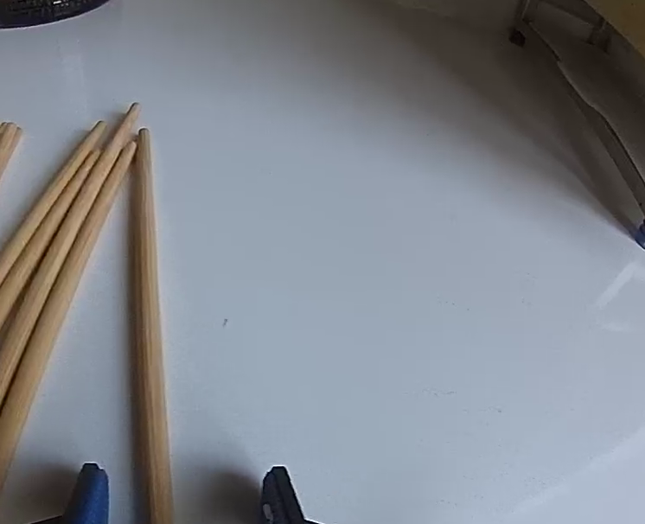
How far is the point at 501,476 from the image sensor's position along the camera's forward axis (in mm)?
139

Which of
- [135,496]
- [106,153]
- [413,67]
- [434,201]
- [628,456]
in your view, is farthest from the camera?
[413,67]

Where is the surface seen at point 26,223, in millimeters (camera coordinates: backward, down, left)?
(-152, -15, 93)

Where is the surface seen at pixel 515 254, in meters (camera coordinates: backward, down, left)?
(-0.201, -0.006, -0.077)

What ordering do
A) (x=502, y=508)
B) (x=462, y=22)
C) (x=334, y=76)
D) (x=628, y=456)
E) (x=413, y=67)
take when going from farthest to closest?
1. (x=462, y=22)
2. (x=413, y=67)
3. (x=334, y=76)
4. (x=628, y=456)
5. (x=502, y=508)

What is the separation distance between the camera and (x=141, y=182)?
176 mm

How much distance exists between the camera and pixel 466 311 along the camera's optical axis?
0.575 ft

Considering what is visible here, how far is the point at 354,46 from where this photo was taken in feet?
0.957

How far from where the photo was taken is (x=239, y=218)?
17.9 cm

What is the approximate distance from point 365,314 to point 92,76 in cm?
17.0

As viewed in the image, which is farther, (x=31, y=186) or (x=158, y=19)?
(x=158, y=19)

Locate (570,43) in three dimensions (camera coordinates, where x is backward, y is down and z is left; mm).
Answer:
(-347, -168, -194)

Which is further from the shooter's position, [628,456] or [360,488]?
[628,456]

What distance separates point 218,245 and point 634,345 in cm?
16.7

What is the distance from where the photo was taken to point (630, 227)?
24.4cm

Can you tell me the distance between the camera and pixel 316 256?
175mm

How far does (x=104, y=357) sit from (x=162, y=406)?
0.023 metres

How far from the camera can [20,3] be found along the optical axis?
9.73 inches

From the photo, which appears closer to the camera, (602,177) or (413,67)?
(602,177)

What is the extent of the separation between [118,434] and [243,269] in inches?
2.56

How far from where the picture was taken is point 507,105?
0.288 m

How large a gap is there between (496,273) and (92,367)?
0.142m

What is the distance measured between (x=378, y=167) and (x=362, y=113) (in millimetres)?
39
